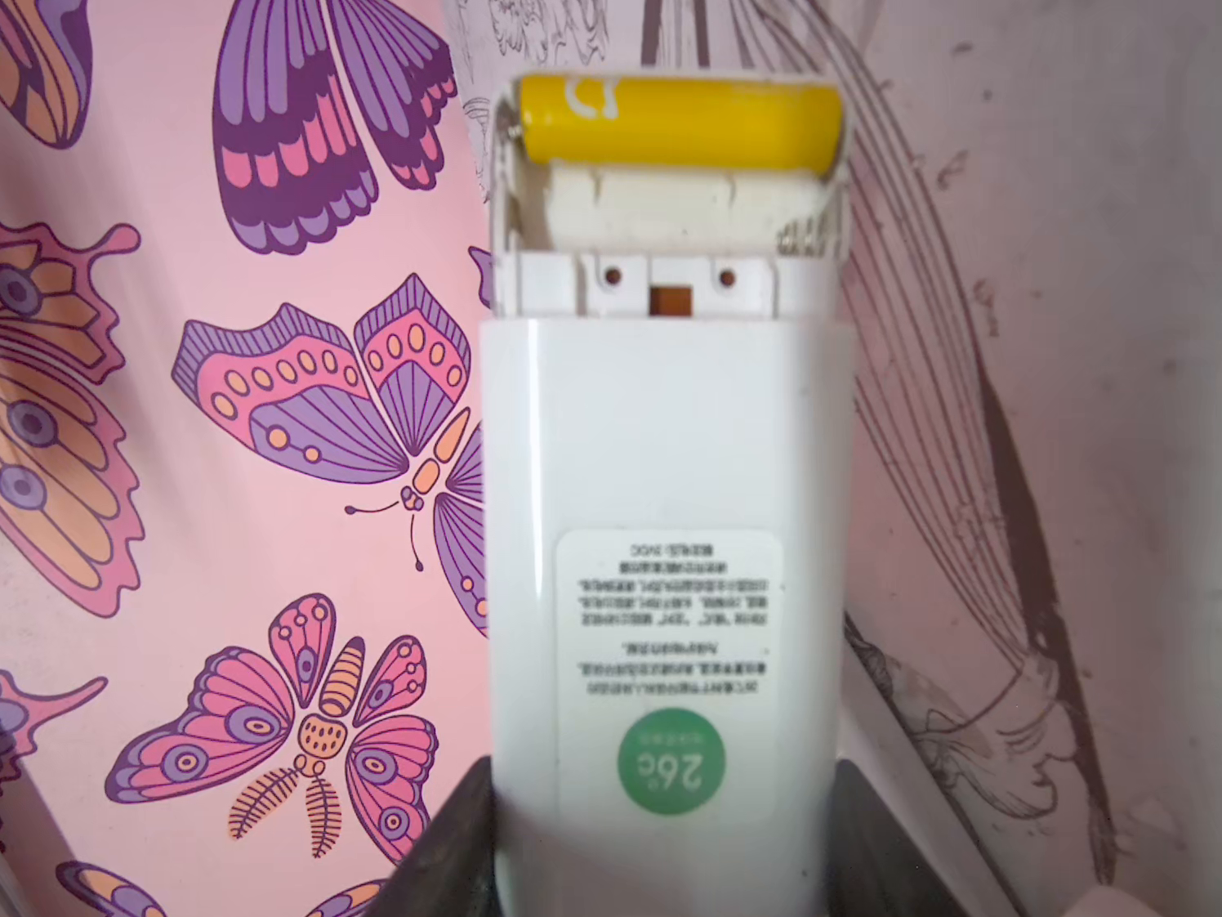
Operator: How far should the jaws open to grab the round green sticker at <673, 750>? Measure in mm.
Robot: Looks like 15 mm.
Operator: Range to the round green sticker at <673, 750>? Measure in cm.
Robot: Its depth is about 7.9 cm.
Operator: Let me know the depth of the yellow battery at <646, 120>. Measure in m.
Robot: I'd estimate 0.075 m.
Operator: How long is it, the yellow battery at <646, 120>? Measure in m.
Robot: My estimate is 0.044 m.
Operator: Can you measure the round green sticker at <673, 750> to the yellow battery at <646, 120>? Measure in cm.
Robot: Roughly 8.2 cm.
